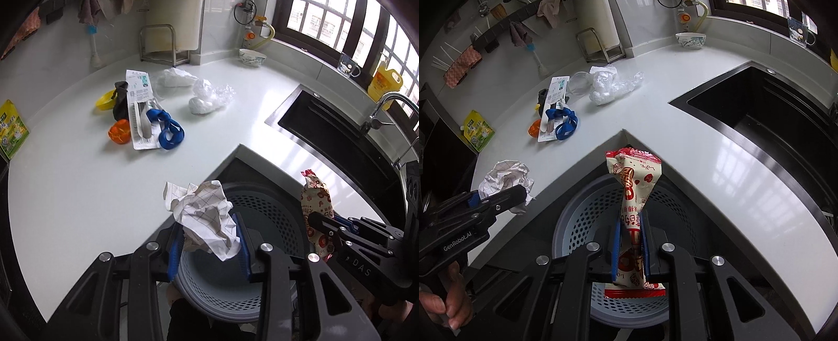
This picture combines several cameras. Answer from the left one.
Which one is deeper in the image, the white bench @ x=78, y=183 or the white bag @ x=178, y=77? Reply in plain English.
Out of the white bag @ x=178, y=77 and the white bench @ x=78, y=183, the one further from the camera is the white bag.
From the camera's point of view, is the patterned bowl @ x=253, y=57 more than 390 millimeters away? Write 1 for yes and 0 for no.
1
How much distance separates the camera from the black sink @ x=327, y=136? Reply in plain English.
Measured from the camera, the black sink @ x=327, y=136 is 53.4 centimeters away.
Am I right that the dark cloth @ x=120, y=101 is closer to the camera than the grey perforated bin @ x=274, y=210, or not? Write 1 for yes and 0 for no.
1
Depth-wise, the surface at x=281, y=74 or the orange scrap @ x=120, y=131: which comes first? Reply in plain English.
Between the surface at x=281, y=74 and the orange scrap @ x=120, y=131, the one closer to the camera is the orange scrap @ x=120, y=131.
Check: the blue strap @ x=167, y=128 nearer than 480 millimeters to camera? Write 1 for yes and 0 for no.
1
